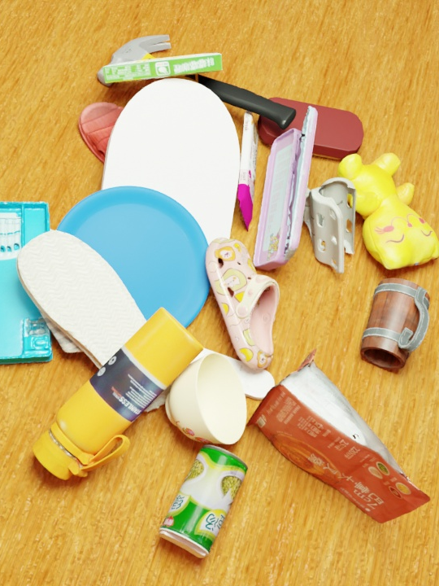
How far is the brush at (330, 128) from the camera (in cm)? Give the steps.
Edge pixels: (258, 118), (362, 141)
Physical size across the line of sight ≈ 17.4 cm
Size in the image = √((362 - 258)² + (141 - 118)²) = 107 px
Focal length ≈ 750 px
Depth = focal length × physical size / size in the image = 750 × 17.4 / 107 = 122.0 cm
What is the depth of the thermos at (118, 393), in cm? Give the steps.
Edge pixels: (47, 471), (187, 331)
Physical size across the line of sight ≈ 24.1 cm
Size in the image = √((187 - 47)² + (471 - 331)²) = 198 px
Depth = focal length × physical size / size in the image = 750 × 24.1 / 198 = 91.3 cm
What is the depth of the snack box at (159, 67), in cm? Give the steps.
Edge pixels: (97, 76), (221, 59)
Physical size across the line of sight ≈ 18.6 cm
Size in the image = √((221 - 97)² + (76 - 59)²) = 125 px
Depth = focal length × physical size / size in the image = 750 × 18.6 / 125 = 111.6 cm
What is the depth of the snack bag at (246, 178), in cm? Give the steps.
Edge pixels: (252, 115), (244, 224)
Physical size across the line of sight ≈ 16.9 cm
Size in the image = √((252 - 244)² + (224 - 115)²) = 109 px
Depth = focal length × physical size / size in the image = 750 × 16.9 / 109 = 116.3 cm
